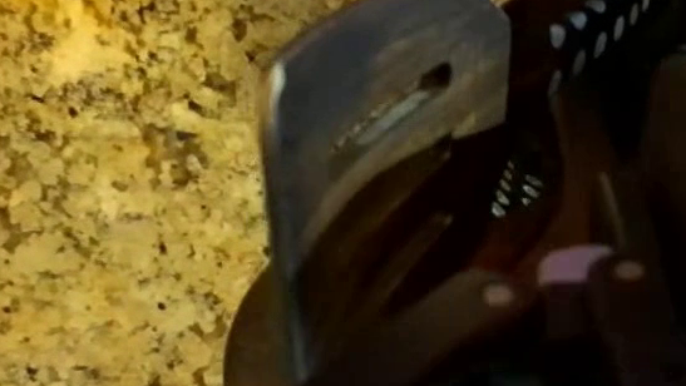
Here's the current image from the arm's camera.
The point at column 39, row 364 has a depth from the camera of 511 mm.
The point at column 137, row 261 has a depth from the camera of 482 mm.
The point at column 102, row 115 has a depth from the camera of 459 mm.
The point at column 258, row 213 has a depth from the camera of 461 mm.
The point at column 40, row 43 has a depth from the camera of 452 mm.
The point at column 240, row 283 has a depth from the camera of 476 mm.
